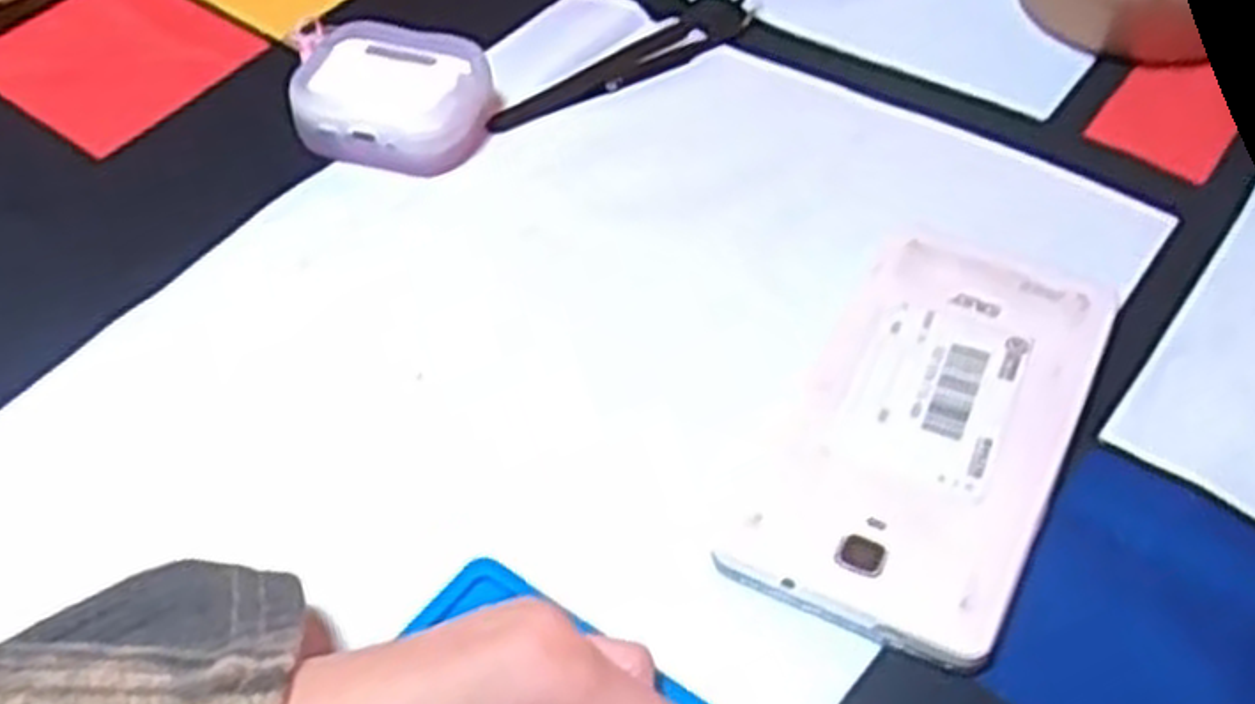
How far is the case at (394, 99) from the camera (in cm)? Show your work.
Endpoints: (287, 101), (500, 103)
True span ≈ 7.4 cm
Span in pixels = √((500 − 287)² + (103 − 101)²) = 213 px
Focal length ≈ 1350 px
Depth = focal length × true span ÷ span in pixels = 1350 × 7.4 ÷ 213 = 46.9 cm
